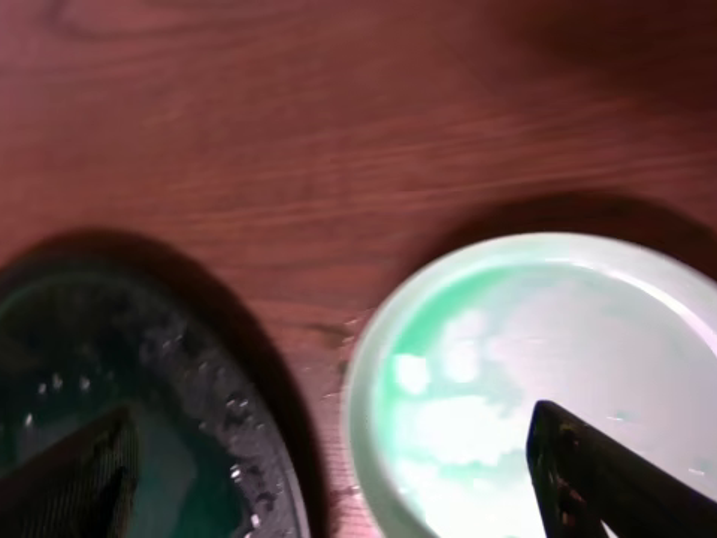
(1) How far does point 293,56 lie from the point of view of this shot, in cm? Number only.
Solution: 27.9
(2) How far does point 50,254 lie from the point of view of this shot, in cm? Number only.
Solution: 33.3
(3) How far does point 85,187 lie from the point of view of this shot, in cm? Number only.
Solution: 33.5
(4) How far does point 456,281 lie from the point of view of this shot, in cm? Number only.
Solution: 24.0
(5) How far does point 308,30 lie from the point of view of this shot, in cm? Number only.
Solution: 27.5
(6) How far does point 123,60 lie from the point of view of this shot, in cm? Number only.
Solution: 31.8
